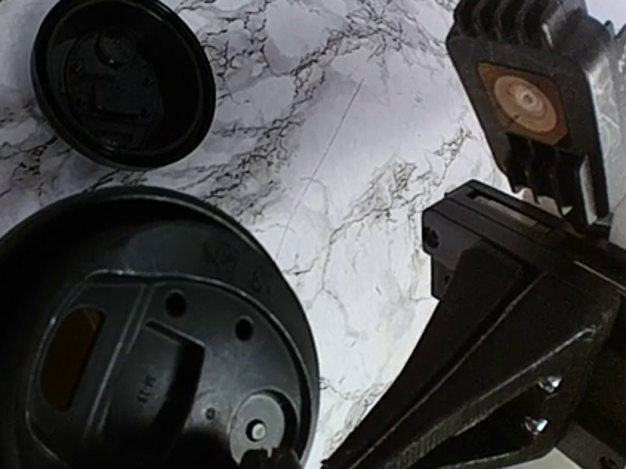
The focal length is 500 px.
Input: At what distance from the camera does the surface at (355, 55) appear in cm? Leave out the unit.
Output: 36.7
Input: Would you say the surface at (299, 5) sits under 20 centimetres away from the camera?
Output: no
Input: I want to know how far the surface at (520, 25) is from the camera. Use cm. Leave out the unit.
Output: 8.0
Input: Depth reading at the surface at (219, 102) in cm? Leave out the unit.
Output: 26.1
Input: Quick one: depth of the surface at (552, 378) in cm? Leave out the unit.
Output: 12.3
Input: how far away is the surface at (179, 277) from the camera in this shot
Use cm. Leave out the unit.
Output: 8.9
